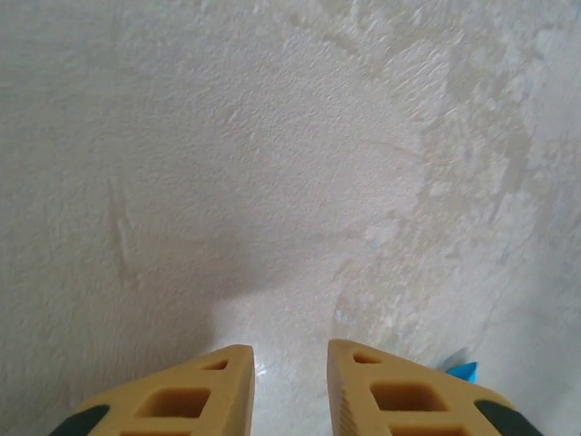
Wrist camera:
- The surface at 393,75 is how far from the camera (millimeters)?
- 117 millimeters.
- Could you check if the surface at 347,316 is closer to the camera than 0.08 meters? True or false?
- False.
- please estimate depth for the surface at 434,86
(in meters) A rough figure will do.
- 0.13 meters.
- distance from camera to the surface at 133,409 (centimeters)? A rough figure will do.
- 6 centimeters.
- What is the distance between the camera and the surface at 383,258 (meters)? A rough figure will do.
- 0.13 meters.
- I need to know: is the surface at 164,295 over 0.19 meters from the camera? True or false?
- False.
